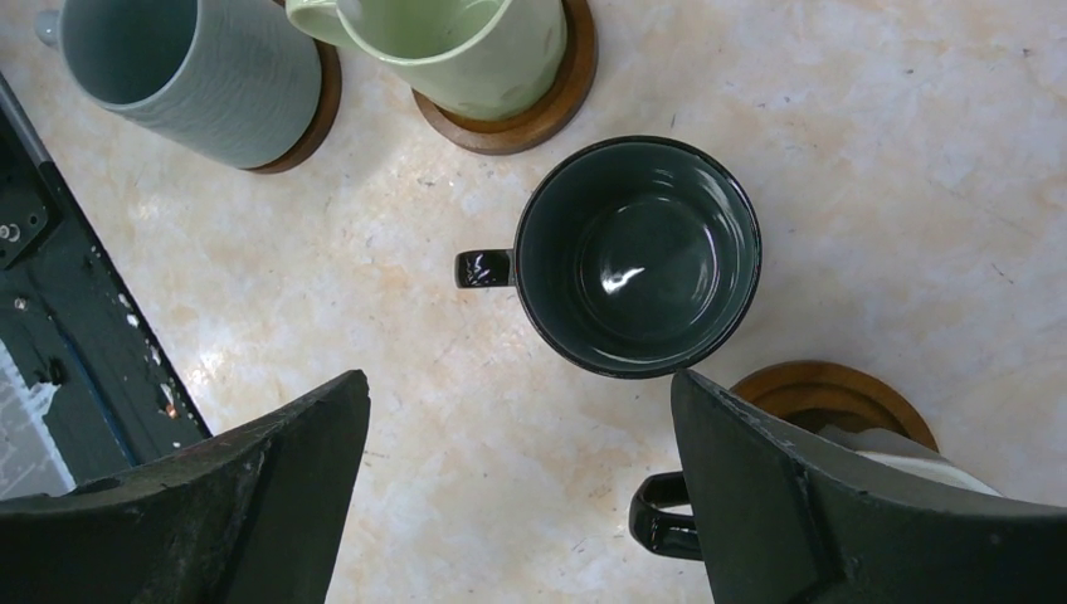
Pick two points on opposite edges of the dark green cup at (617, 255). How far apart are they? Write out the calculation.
Physical size ≈ 8.9 cm
Edge pixels: (546, 176), (706, 355)
Apparent size = √((706 - 546)² + (355 - 176)²) = 240 px
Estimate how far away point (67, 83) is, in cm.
40.2
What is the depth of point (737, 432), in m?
0.103
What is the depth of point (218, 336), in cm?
37.0
